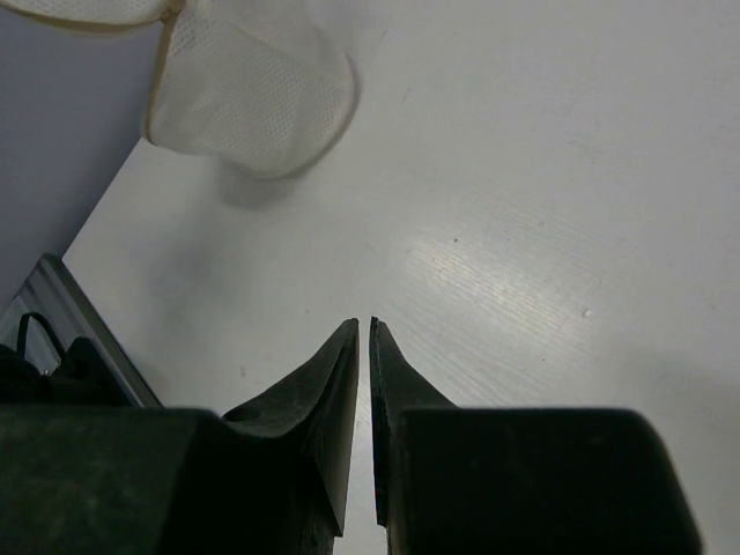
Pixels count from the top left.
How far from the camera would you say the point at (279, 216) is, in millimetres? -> 452 millimetres
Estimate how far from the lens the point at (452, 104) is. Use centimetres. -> 39 centimetres
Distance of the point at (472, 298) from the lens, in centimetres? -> 33 centimetres
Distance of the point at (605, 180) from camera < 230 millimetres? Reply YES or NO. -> NO
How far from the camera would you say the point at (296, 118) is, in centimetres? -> 41 centimetres
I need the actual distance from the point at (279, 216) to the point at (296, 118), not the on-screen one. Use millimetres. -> 96 millimetres
